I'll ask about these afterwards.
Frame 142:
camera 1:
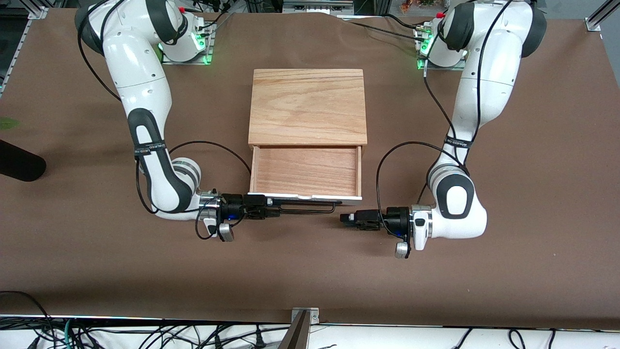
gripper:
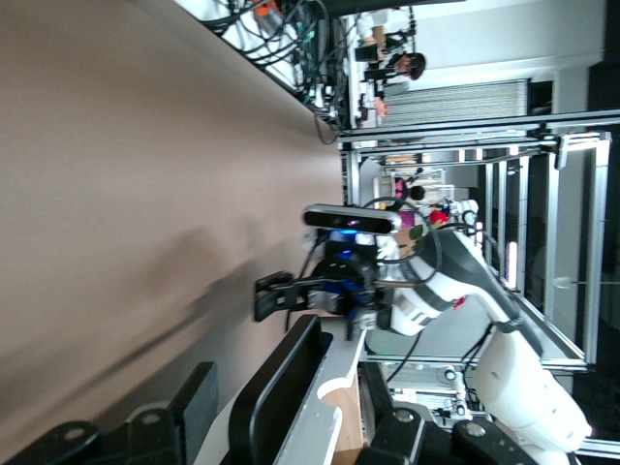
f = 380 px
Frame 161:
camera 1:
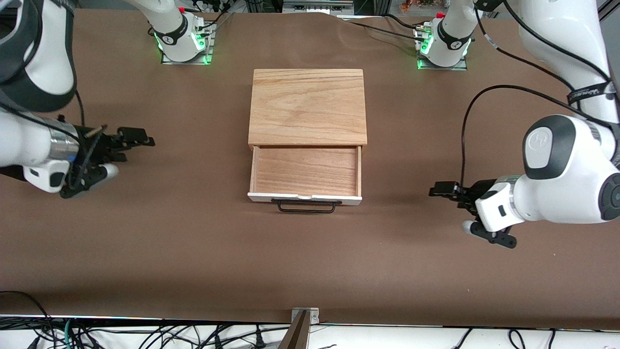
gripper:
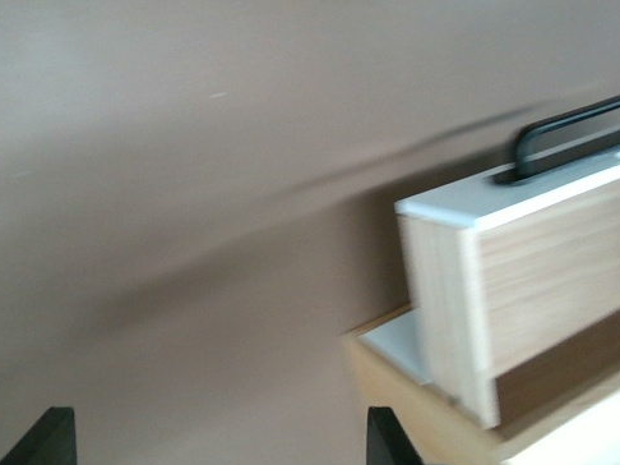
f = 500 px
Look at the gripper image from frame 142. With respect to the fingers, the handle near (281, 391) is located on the left.
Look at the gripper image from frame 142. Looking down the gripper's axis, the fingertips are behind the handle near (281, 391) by 7 cm.
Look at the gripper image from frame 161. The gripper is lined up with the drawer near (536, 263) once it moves 26 cm right and 1 cm up.
